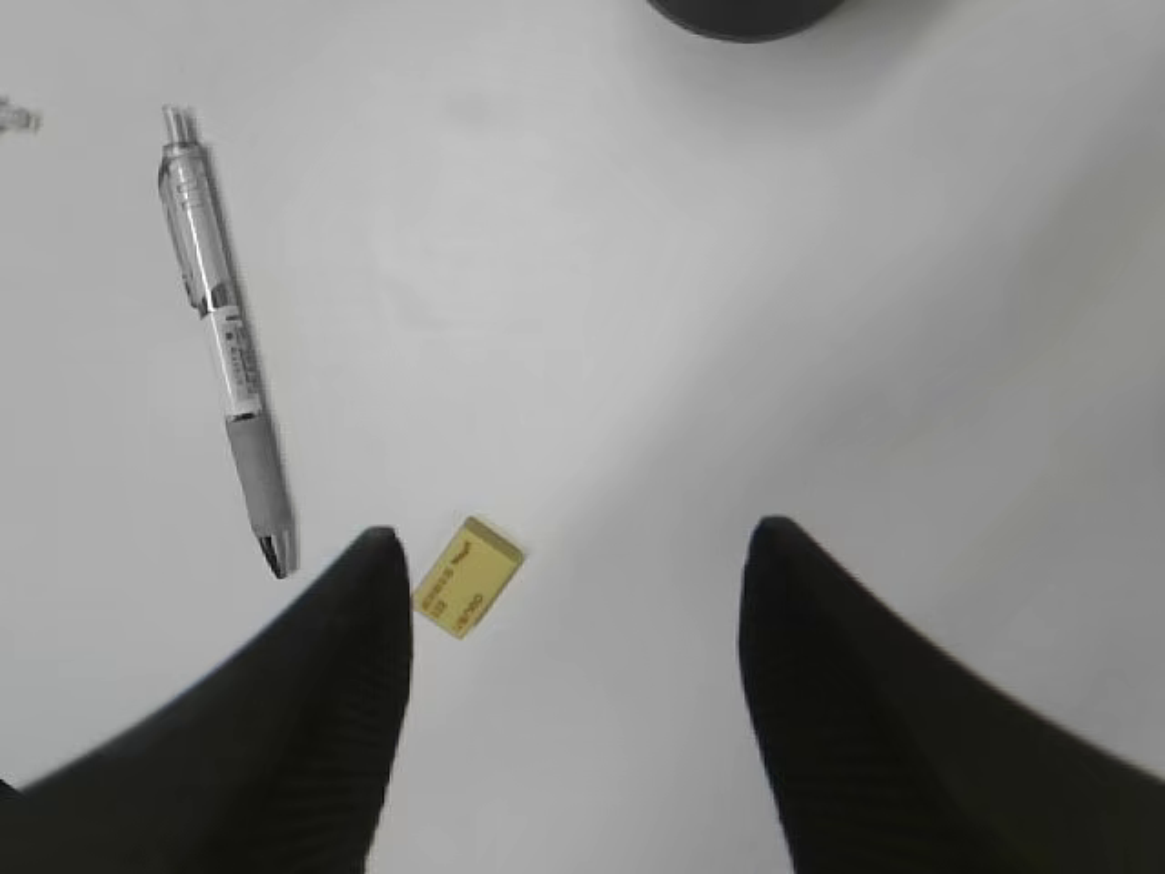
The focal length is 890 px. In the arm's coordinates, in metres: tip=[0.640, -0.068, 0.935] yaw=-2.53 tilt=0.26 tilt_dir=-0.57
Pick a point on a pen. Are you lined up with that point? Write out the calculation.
Pen: pixel (184, 173)
Where the gripper would land: (619, 393)
Error right in the picture ≈ -0.129 m
Error up in the picture ≈ 0.065 m
Picture right, in the arm's axes = (cos(yaw), sin(yaw)) = (cos(-2.53), sin(-2.53)) = (-0.819, -0.574)
Picture up, in the arm's axes = (-sin(yaw), cos(yaw)) = (0.574, -0.819)
Move = error right · picture right + error up · picture up = -0.129 · (-0.819, -0.574) + 0.065 · (0.574, -0.819) = (0.143, 0.021) m
New position = tip + move = (0.640, -0.068) + (0.143, 0.021) = (0.783, -0.047) m
Length of the move = √(0.143² + 0.021²) = 0.145 m
Lined up (within 0.02 m)? 0.145 ≥ 0.02, so no
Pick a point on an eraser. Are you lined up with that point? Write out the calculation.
Eraser: pixel (479, 559)
Where the gripper would land: (619, 393)
Error right in the picture ≈ -0.043 m
Error up in the picture ≈ -0.052 m
Picture right, in the arm's axes = (cos(yaw), sin(yaw)) = (cos(-2.53), sin(-2.53)) = (-0.819, -0.574)
Picture up, in the arm's axes = (-sin(yaw), cos(yaw)) = (0.574, -0.819)
Move = error right · picture right + error up · picture up = -0.043 · (-0.819, -0.574) + (-0.052) · (0.574, -0.819) = (0.005, 0.067) m
New position = tip + move = (0.640, -0.068) + (0.005, 0.067) = (0.645, -0.001) m
Length of the move = √(0.005² + 0.067²) = 0.067 m
Lined up (within 0.02 m)? 0.067 ≥ 0.02, so no
